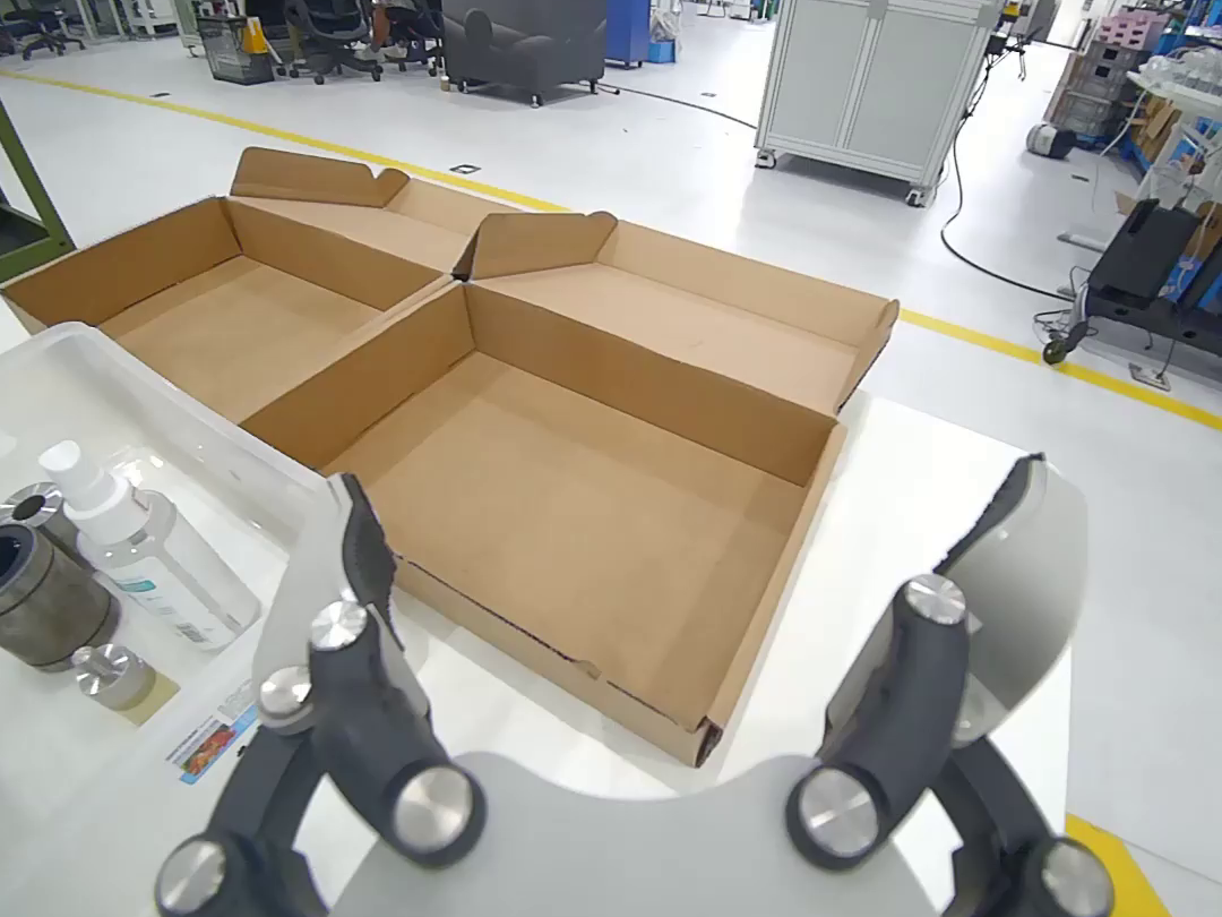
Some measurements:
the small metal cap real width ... 1 in.
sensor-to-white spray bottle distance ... 9 in.
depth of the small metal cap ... 9 in.
